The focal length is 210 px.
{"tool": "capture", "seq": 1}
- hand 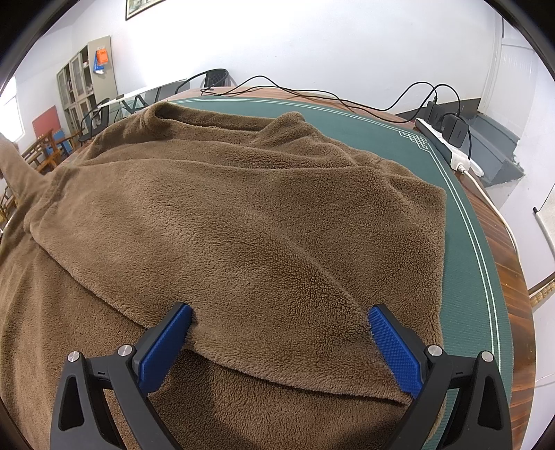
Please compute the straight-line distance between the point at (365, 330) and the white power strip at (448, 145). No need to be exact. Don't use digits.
forty-four centimetres
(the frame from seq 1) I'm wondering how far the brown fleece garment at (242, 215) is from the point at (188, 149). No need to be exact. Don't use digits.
fourteen centimetres
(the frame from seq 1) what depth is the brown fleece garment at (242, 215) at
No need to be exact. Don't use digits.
thirteen centimetres
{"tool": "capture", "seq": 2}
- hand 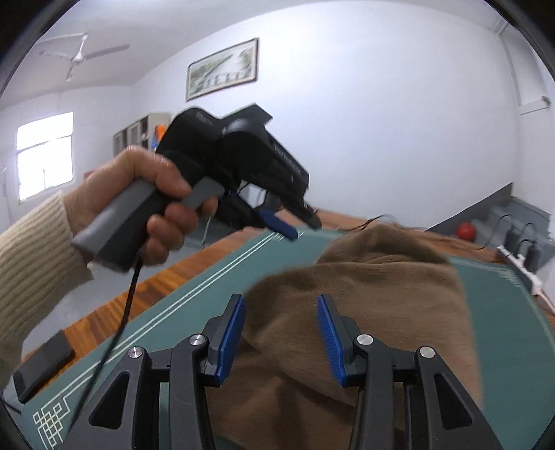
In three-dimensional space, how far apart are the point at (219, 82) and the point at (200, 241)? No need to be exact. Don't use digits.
two hundred seven centimetres
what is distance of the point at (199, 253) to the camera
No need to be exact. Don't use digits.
forty-six centimetres
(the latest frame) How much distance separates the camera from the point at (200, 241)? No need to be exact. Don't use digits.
two hundred twenty-nine centimetres
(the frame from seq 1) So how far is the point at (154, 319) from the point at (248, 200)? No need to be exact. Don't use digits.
ten centimetres
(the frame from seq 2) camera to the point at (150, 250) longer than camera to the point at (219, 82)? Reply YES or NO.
NO
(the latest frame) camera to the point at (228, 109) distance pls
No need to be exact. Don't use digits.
two hundred sixteen centimetres
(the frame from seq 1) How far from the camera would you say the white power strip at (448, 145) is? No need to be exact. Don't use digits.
thirty centimetres
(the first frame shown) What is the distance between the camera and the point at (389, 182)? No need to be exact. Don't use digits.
fifteen centimetres
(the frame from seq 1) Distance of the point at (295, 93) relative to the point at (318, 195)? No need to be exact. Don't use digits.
fifty-four centimetres
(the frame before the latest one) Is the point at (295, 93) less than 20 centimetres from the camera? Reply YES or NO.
NO
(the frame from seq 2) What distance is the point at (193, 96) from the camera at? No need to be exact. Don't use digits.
two hundred thirty centimetres
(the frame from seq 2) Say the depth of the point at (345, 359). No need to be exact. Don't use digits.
seven centimetres
